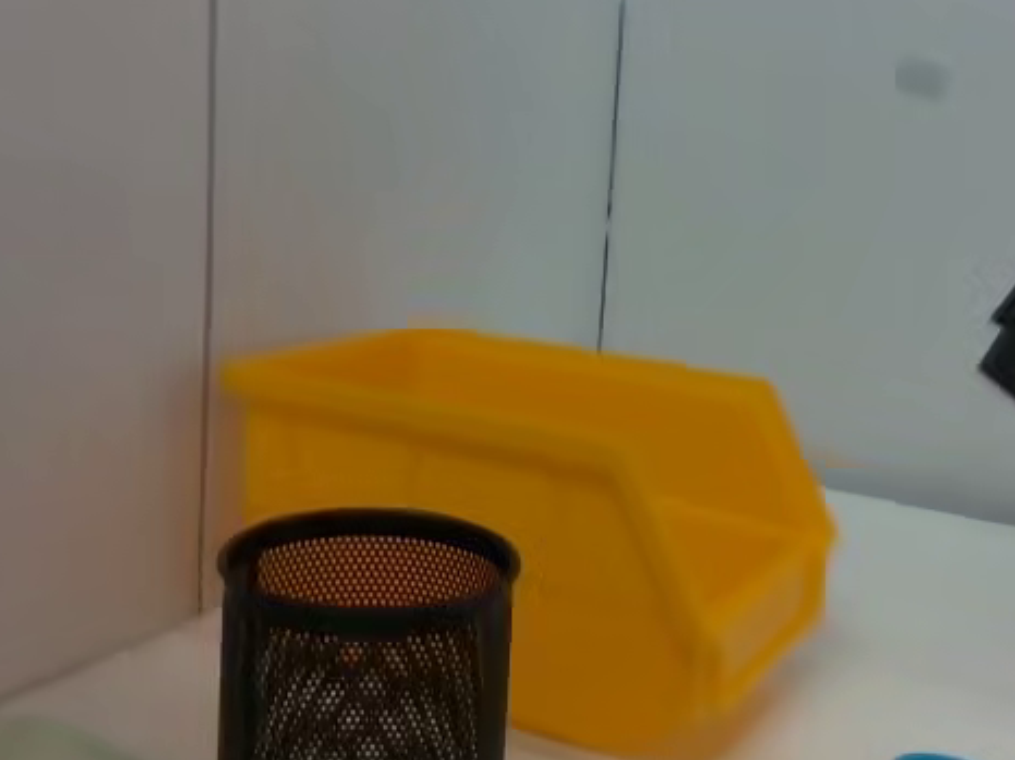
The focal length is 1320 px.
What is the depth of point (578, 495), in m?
0.454
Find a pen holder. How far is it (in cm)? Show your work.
Pixel: (367, 676)
Edge pixels: (220, 661), (509, 664)
Apparent size = √((509 - 220)² + (664 - 661)²) = 289 px
Physical size ≈ 7.6 cm
Depth = focal length × physical size / apparent size = 1320 × 7.6 / 289 = 34.7 cm
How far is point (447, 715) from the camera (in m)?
0.344
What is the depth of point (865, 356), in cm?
85.1
